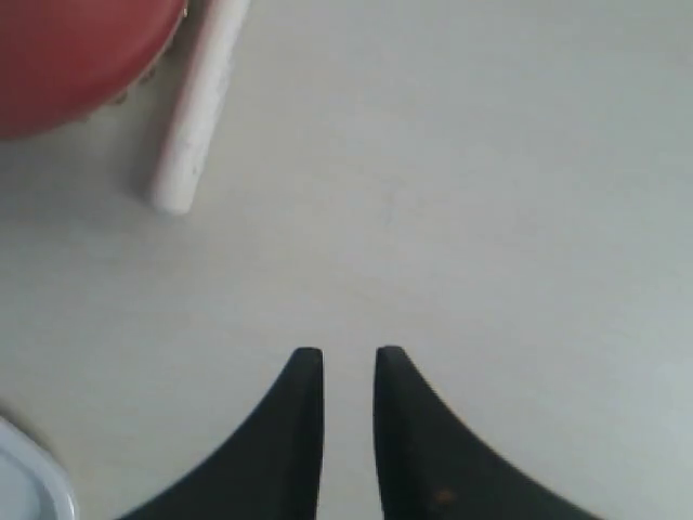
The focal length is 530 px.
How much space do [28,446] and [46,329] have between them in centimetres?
4.1

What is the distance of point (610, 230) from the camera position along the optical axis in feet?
0.59

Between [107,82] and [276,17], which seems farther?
[276,17]

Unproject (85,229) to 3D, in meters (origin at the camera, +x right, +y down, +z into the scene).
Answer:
(-0.089, -0.003, 0.184)

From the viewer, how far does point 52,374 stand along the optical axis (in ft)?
0.62

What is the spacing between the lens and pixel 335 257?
183 mm

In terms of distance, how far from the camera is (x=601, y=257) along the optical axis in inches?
7.10

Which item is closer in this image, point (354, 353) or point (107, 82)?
point (107, 82)

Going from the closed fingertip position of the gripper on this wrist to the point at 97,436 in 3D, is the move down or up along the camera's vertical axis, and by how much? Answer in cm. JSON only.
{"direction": "down", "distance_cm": 3.6}

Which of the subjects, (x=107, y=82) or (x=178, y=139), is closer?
(x=107, y=82)

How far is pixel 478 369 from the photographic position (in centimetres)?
18.5

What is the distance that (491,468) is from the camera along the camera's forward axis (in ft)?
0.24

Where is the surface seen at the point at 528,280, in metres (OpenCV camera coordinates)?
(0.063, 0.014, 0.182)

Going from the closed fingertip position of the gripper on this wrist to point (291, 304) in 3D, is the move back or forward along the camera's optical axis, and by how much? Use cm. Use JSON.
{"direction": "forward", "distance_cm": 6.5}

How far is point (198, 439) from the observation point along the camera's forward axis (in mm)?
190

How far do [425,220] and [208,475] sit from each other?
0.12 m

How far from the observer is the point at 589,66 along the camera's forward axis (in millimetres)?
175

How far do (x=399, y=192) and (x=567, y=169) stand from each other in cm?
5.6

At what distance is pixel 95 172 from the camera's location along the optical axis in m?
0.18

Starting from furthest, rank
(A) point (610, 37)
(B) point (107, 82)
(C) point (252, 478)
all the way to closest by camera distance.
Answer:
(A) point (610, 37) → (B) point (107, 82) → (C) point (252, 478)

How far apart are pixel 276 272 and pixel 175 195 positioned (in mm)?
43

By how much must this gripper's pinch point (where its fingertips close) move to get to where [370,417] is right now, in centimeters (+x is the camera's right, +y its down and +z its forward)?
(0.8, 2.9, 6.8)

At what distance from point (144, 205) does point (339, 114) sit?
73mm

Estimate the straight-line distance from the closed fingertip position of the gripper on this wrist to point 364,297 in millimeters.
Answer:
65

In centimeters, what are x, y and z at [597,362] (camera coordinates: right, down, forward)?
(8.6, 4.2, 18.4)

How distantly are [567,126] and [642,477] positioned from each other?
0.408ft

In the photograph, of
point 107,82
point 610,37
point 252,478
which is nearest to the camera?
point 252,478
